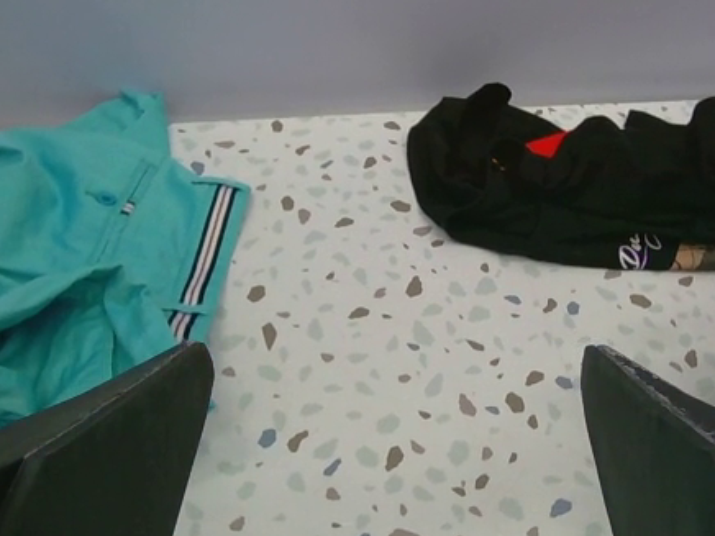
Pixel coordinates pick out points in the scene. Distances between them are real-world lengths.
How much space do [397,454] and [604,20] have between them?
552 millimetres

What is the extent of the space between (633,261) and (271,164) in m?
0.382

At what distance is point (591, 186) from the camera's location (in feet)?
2.068

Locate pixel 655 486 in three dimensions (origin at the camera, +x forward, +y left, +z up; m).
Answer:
(0.098, -0.048, -0.035)

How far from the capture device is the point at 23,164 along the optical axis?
0.574 m

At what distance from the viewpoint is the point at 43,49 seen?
659 mm

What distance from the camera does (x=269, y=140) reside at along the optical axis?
2.300 feet

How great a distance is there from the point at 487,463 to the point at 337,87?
1.484 ft

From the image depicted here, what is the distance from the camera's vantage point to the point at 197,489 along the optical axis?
1.524ft

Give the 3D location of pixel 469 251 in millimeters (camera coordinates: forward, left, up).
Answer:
(615, -110, 16)

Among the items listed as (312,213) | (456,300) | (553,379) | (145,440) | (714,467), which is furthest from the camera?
(312,213)

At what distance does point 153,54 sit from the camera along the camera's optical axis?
67.7 centimetres

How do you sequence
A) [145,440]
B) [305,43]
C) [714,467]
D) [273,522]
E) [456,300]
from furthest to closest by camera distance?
[305,43] → [456,300] → [273,522] → [145,440] → [714,467]

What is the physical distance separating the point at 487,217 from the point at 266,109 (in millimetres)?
288

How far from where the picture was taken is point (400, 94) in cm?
75.4

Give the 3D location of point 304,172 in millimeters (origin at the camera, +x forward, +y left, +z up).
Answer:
(672, 54, 99)

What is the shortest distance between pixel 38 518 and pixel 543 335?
0.515 metres

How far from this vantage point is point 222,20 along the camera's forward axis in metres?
0.657

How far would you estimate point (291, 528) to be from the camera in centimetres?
44.9

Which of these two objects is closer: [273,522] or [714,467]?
[714,467]

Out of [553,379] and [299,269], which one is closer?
[553,379]

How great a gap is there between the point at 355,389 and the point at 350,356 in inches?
1.20

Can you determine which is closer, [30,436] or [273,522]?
[30,436]
